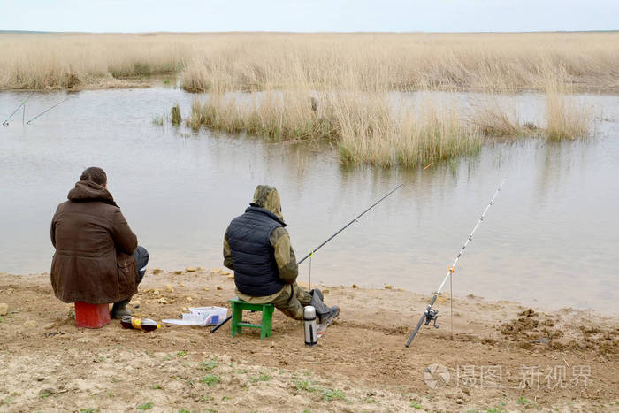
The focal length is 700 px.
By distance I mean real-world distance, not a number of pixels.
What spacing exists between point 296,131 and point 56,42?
84.2 ft

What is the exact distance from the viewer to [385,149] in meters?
11.4

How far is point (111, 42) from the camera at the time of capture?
39.8 meters

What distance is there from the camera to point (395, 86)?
1845 cm

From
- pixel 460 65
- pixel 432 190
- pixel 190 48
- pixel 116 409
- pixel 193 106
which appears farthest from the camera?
pixel 190 48

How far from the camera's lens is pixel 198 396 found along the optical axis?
3.49m

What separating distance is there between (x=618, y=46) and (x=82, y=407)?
83.2 feet

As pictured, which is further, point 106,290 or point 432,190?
point 432,190

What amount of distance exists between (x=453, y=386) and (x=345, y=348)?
864mm

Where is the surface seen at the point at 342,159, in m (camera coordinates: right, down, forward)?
(0.56, -0.79, 11.79)

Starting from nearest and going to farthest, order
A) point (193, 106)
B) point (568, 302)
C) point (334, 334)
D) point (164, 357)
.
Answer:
point (164, 357) < point (334, 334) < point (568, 302) < point (193, 106)

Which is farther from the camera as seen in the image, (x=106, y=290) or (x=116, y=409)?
(x=106, y=290)

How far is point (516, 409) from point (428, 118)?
872cm

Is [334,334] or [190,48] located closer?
[334,334]

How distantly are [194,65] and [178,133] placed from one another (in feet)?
22.0

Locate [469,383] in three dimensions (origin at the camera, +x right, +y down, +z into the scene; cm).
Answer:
(87, 97, 380)

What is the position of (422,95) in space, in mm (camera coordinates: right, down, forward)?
(1977, -1938, 12188)

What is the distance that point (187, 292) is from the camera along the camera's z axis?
5.89 metres

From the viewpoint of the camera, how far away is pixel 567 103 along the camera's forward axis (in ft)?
44.3

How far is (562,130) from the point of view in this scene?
1330cm

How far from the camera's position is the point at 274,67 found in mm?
15977

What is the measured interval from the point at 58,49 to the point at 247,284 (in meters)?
25.9

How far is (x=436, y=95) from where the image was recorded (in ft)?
42.0
